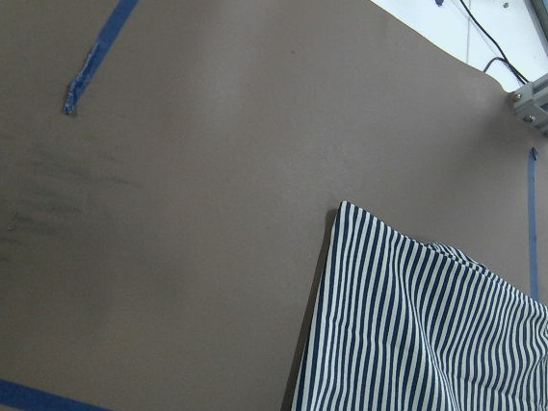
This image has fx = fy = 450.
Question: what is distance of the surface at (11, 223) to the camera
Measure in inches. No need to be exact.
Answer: 9 inches

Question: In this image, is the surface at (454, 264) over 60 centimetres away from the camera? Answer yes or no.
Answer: no

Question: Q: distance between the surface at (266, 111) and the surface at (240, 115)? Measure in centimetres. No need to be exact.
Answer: 2 centimetres

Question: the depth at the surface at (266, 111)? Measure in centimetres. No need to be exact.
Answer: 33 centimetres

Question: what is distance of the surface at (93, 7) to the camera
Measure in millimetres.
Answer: 295 millimetres

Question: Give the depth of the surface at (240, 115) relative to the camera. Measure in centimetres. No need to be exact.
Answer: 32 centimetres

